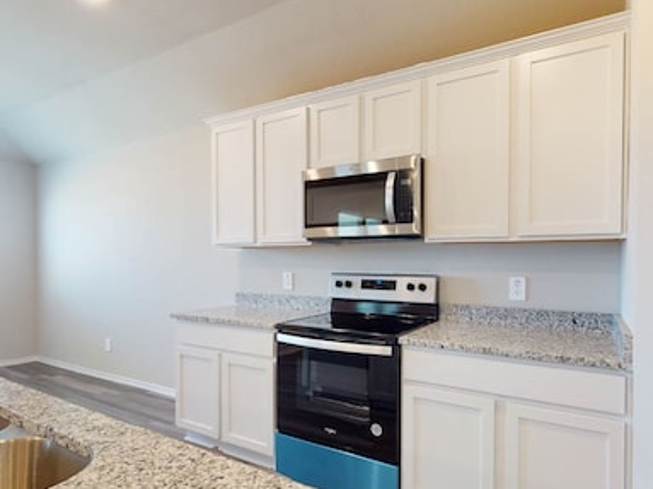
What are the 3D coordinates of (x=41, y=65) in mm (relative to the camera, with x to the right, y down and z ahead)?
(-2112, -1328, 3410)

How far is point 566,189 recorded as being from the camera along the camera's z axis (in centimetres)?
182

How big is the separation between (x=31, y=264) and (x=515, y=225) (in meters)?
5.57

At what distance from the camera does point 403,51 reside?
2462 mm

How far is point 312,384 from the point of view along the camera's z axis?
218 cm

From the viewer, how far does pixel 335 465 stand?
6.76ft

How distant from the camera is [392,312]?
2551 millimetres

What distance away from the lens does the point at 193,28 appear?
2.74m

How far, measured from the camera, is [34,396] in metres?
1.17

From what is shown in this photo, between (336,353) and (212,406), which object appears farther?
(212,406)

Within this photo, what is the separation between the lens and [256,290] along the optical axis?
3.36m

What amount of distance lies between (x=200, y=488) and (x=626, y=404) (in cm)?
148

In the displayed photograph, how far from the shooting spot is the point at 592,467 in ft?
4.84

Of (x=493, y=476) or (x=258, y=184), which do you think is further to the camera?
(x=258, y=184)

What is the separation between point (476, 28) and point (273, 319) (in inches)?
77.1

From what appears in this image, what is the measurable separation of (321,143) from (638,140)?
5.31ft

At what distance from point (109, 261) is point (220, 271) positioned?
161 cm

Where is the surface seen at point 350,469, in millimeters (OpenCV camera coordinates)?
(124, 1103, 2019)

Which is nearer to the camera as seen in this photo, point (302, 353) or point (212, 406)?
point (302, 353)

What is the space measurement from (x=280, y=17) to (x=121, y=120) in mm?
2179

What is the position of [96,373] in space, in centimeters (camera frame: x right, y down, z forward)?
(-238, 137, 456)

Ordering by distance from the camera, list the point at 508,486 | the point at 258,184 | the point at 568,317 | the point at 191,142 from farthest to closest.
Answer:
the point at 191,142
the point at 258,184
the point at 568,317
the point at 508,486

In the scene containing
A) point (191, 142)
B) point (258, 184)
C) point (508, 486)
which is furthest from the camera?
point (191, 142)
